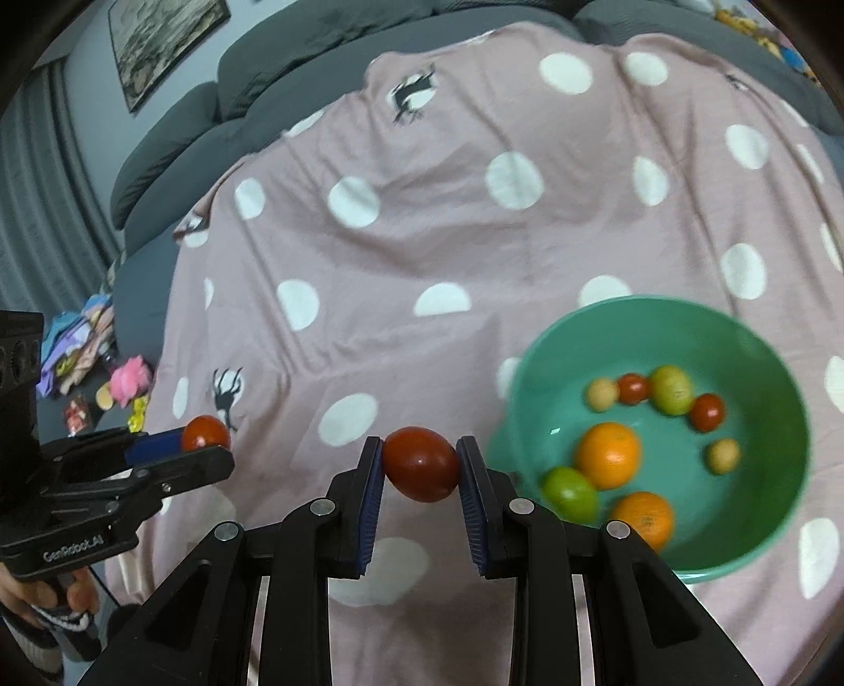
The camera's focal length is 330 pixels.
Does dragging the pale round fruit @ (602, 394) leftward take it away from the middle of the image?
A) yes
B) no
B) no
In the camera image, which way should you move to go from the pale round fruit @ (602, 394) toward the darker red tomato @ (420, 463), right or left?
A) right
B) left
B) left
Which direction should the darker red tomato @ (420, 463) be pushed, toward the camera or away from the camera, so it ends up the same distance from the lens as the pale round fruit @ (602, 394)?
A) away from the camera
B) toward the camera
A) away from the camera
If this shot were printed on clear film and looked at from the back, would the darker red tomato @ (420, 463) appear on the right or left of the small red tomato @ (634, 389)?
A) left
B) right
B) right
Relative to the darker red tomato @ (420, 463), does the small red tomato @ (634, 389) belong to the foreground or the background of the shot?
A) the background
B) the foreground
A) the background
